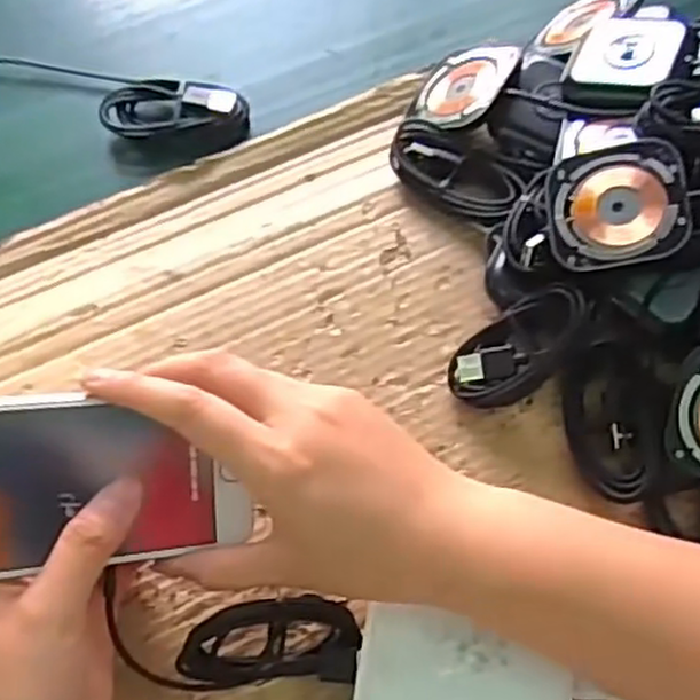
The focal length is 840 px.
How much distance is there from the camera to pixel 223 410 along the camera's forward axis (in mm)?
302

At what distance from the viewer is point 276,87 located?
0.519 meters

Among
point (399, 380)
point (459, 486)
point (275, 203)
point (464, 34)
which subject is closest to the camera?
point (459, 486)

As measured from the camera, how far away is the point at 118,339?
429 millimetres

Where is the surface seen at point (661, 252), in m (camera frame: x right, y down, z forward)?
(0.138, -0.042, 0.377)

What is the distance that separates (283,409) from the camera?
1.021ft

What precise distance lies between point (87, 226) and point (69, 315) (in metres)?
0.057

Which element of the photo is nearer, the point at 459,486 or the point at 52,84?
the point at 459,486

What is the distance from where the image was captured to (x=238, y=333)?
42.9 cm

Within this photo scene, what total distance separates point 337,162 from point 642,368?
0.201 m

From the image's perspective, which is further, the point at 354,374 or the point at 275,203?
the point at 275,203

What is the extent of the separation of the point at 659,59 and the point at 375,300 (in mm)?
184

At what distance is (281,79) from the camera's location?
522mm

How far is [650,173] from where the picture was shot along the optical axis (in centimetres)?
38.9

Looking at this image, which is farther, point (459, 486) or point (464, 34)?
point (464, 34)

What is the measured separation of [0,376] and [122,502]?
0.494 feet

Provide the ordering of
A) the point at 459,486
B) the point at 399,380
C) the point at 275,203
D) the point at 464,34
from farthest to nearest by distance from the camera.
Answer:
the point at 464,34 > the point at 275,203 > the point at 399,380 > the point at 459,486

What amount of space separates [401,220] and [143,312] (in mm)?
143

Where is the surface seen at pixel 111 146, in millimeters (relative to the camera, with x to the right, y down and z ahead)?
(-135, -114, 496)

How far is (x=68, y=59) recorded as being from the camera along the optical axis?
524mm

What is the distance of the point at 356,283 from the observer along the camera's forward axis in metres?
0.442

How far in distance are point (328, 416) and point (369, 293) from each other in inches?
5.29

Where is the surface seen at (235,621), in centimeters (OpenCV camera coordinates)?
(-4.8, 11.3, 34.2)
